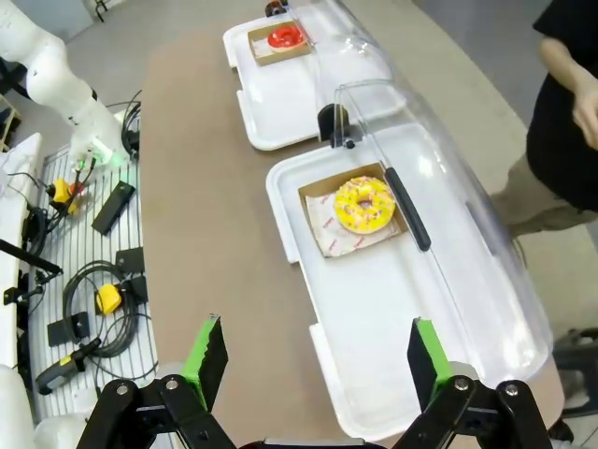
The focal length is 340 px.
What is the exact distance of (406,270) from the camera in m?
0.483

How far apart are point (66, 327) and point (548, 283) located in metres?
1.810

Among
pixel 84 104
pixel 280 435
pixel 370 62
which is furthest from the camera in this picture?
pixel 84 104

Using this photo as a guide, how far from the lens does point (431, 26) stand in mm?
2016

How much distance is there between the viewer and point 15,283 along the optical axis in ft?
2.280

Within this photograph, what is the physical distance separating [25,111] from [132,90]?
5.169 ft

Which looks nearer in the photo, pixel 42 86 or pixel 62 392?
pixel 42 86

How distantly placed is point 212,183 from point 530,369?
0.569 metres

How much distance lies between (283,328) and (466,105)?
1.778 metres

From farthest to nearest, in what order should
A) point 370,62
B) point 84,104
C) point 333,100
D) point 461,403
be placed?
point 84,104
point 333,100
point 370,62
point 461,403

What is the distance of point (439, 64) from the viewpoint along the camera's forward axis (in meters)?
1.841

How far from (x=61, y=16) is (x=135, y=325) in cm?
401.1

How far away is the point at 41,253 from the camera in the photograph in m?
0.801

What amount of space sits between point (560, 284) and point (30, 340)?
2027 millimetres

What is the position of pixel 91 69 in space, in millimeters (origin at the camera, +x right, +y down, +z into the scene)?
(-1905, -1485, 2432)

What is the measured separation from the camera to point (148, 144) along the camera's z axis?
0.681 meters

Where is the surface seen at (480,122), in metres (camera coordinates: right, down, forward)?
(1.006, -0.611, 1.630)

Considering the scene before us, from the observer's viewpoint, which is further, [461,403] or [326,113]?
[326,113]

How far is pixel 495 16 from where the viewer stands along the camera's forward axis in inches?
80.31

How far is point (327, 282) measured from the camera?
0.493 metres

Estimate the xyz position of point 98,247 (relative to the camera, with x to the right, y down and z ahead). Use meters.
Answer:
(-0.520, 0.039, 0.771)

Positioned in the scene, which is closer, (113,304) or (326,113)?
(326,113)

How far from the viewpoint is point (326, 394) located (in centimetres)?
43.7
